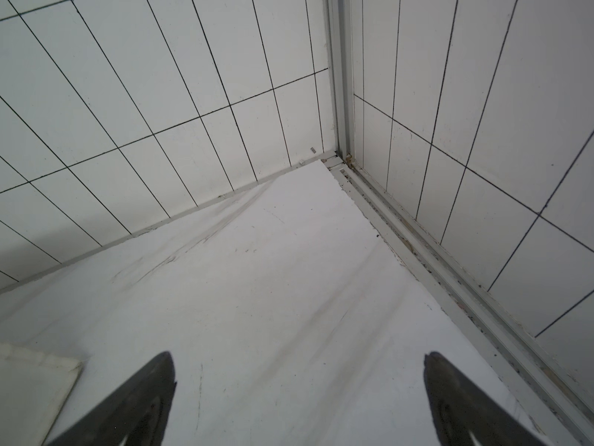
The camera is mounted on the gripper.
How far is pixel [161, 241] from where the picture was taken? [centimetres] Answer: Approx. 44.0 centimetres.
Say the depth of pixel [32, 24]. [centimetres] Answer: Approx. 28.8 centimetres.
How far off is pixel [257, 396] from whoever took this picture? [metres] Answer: Approx. 0.252 metres.
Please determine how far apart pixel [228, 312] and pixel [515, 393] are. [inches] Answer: Approx. 12.1 inches.
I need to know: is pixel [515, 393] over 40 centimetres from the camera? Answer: No.
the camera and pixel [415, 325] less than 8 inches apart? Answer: No.
